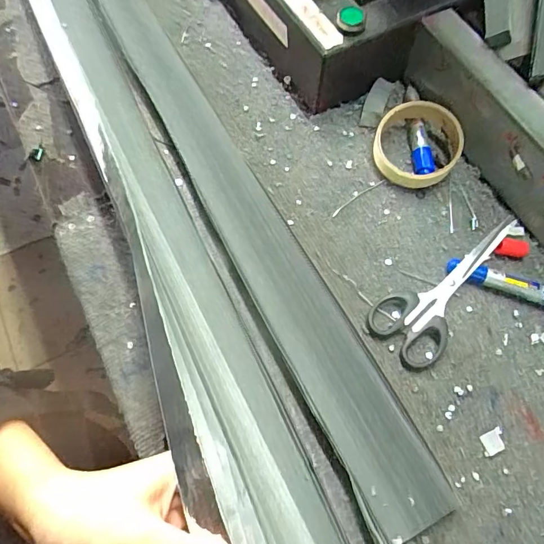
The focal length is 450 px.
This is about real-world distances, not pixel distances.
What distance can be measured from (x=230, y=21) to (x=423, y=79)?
0.812ft

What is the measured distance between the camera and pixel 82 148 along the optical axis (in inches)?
18.57

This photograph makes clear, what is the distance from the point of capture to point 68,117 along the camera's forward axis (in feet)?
1.61

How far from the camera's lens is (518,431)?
368mm

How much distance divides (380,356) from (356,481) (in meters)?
0.11

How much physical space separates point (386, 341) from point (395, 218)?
13.0cm

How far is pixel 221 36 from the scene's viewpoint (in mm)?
547

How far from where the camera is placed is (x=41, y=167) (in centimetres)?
47.5

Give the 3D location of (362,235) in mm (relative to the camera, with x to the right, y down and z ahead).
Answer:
(90, -36, 442)

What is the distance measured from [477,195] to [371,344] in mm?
201

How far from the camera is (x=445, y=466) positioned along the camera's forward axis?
359 mm

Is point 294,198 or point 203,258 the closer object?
point 203,258

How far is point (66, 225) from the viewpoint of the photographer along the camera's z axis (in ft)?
1.43

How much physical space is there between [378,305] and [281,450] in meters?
0.16

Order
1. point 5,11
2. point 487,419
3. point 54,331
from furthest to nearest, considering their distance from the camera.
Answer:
point 54,331 → point 5,11 → point 487,419

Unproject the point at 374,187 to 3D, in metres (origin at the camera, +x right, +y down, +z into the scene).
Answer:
(0.107, -0.088, 0.464)

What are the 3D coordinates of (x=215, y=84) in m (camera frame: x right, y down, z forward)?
(-0.064, -0.215, 0.512)

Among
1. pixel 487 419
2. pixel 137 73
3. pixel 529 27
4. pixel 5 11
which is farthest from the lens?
pixel 5 11

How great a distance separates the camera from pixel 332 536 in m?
0.32

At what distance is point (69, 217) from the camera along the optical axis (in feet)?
1.45

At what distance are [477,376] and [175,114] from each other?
39.0cm

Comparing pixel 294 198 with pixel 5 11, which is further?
pixel 5 11

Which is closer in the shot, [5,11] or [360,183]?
[360,183]
